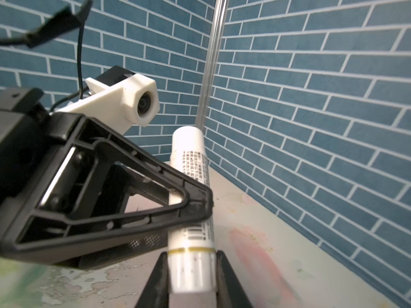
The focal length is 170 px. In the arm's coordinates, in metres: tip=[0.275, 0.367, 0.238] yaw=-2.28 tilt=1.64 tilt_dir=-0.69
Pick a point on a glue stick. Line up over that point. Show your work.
Glue stick: pixel (191, 159)
Going straight down, the gripper lands at: (188, 261)
Offset right in the picture ≈ -0.005 m
Offset up in the picture ≈ 0.032 m
Picture right, in the arm's axes = (cos(yaw), sin(yaw)) = (cos(-2.28), sin(-2.28)) = (-0.651, -0.759)
Picture up, in the arm's axes = (-sin(yaw), cos(yaw)) = (0.759, -0.651)
Move = offset right × picture right + offset up × picture up = -0.005 × (-0.651, -0.759) + 0.032 × (0.759, -0.651) = (0.028, -0.017) m
New position = tip + move = (0.275, 0.367) + (0.028, -0.017) = (0.303, 0.350) m
Distance to move = √(0.028² + (-0.017)²) = 0.033 m
Lined up to begin with (within 0.02 m)? 0.033 ≥ 0.02, so no
